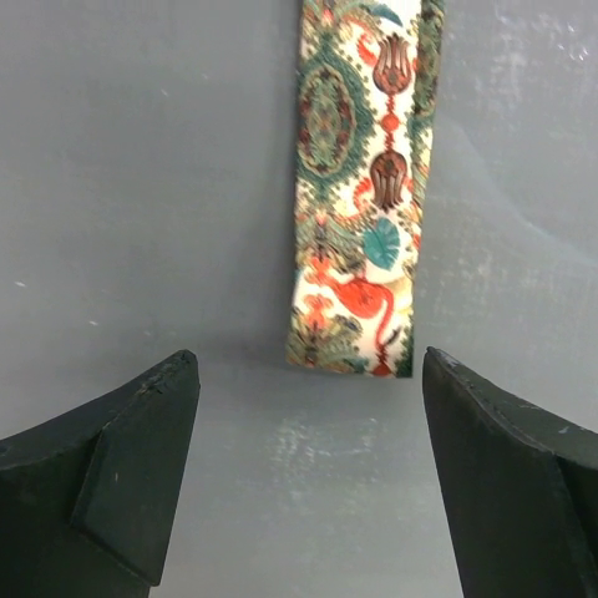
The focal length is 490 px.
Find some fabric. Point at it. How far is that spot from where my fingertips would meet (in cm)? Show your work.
Where the fingertips would meet: at (308, 362), depth ≈ 14.9 cm
Fabric: at (369, 55), depth ≈ 14.6 cm
Ahead = object depth − fingertip depth = 14.6 − 14.9 = -0.3 cm
Right of the fingertips ≈ 1.8 cm
Down from the fingertips ≈ -9.3 cm
Total distance = √(ahead² + right² + down²) = √((-0.3)² + 1.8² + (-9.3)²) = 9.5 cm
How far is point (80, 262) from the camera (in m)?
0.166
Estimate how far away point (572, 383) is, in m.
0.176
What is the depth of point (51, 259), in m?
0.166
